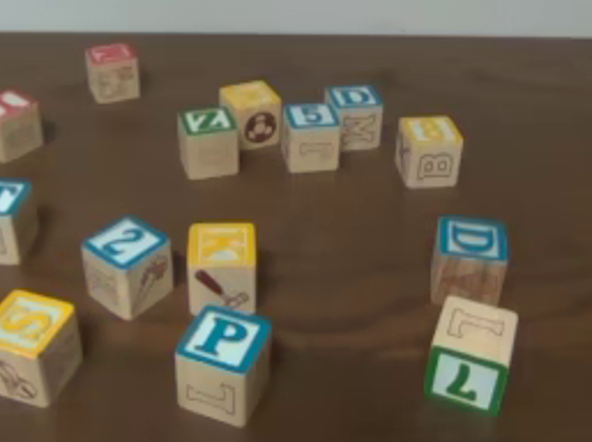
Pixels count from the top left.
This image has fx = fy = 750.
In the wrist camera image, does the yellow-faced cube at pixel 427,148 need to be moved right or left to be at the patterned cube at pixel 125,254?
left
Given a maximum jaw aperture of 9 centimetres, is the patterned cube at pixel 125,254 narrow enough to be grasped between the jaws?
yes
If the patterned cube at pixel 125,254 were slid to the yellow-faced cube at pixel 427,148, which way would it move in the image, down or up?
up
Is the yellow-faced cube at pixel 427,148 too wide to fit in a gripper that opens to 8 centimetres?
no
